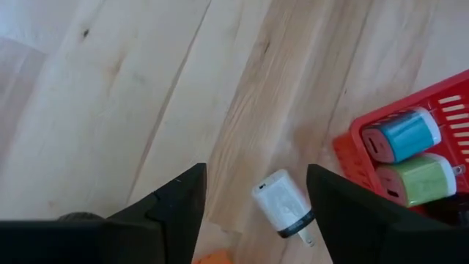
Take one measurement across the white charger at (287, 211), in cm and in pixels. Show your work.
Real span: about 2.6 cm
Opposite edges: (271, 223), (305, 200)
Apparent span = sqrt((305 - 271)^2 + (223 - 200)^2) = 41 px
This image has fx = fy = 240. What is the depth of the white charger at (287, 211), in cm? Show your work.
Distance from the camera = focal length * real span / apparent span = 240 * 2.6 / 41 = 15.2 cm
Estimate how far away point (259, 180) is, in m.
0.18
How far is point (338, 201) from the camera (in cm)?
7.9
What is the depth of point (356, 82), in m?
0.19
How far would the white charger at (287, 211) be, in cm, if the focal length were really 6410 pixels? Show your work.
Distance from the camera = focal length * real span / apparent span = 6410 * 2.6 / 41 = 406.5 cm
